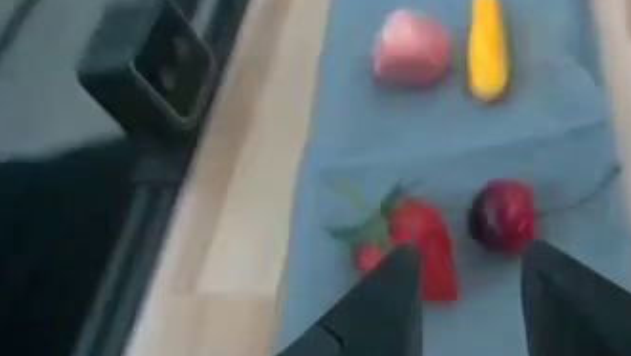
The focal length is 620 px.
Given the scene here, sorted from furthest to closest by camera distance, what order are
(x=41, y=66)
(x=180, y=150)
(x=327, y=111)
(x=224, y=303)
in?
1. (x=41, y=66)
2. (x=180, y=150)
3. (x=327, y=111)
4. (x=224, y=303)

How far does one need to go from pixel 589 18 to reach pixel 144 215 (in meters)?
0.203

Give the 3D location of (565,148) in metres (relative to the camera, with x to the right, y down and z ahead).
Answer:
(0.086, -0.010, 0.203)

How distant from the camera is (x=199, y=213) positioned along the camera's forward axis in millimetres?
259

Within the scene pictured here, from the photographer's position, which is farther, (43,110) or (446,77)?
(43,110)

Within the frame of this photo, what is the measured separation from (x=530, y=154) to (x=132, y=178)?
167mm

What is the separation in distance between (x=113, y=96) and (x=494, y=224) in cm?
15.5

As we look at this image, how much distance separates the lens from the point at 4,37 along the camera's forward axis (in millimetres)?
2014

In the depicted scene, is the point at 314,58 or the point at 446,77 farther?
the point at 314,58

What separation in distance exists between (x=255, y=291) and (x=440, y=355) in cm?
7.5

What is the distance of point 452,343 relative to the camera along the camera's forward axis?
0.184m

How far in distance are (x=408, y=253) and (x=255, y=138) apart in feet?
0.590

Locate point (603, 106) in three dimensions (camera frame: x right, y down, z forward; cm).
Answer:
(10.1, -2.5, 20.4)

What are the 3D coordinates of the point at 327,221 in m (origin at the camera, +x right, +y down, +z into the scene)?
(0.005, 0.015, 0.223)

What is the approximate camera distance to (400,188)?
0.221 meters

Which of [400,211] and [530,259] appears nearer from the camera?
[530,259]

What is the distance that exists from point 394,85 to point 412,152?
3.5 cm

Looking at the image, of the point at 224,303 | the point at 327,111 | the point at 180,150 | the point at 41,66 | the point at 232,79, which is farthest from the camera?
the point at 41,66

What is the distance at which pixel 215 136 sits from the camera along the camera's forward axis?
0.923 ft

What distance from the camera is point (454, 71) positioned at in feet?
0.803

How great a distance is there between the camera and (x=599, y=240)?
0.605ft

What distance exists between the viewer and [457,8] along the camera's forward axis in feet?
0.875

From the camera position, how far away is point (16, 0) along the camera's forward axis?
212.4 centimetres
